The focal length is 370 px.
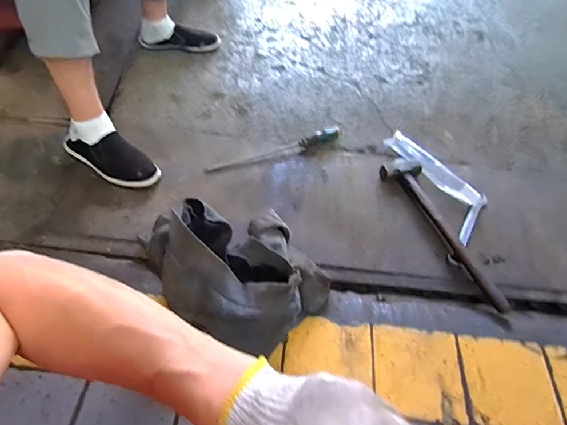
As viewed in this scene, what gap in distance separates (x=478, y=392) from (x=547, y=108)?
1014 millimetres

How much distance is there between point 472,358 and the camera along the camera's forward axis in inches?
26.12

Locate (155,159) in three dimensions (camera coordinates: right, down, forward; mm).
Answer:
(-320, -134, 936)

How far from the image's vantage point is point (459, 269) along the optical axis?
2.587 feet

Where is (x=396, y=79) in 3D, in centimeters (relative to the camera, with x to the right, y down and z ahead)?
(37.0, -43.5, 122.5)

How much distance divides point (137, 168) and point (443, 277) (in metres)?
0.72

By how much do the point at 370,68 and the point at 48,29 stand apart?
927mm

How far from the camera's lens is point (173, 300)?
0.60 meters

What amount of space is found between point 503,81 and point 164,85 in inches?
43.77

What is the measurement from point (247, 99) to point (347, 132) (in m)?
0.32

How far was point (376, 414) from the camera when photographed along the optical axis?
237 millimetres

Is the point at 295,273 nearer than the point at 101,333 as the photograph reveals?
No

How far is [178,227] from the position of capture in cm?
60.2

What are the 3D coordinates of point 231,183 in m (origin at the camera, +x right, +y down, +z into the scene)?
(-0.127, -0.072, 0.915)

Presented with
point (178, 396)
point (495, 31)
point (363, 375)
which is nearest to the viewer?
point (178, 396)

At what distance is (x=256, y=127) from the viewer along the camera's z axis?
1.05 meters

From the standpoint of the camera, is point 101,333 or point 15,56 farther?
point 15,56

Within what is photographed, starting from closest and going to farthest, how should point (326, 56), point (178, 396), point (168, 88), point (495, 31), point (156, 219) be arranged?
1. point (178, 396)
2. point (156, 219)
3. point (168, 88)
4. point (326, 56)
5. point (495, 31)

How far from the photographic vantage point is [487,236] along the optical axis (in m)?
0.85

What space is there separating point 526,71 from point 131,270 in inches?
56.49

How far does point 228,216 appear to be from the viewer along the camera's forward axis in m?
0.84

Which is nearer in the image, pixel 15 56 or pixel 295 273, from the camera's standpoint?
pixel 295 273

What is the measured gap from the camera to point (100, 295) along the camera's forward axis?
29.4 cm
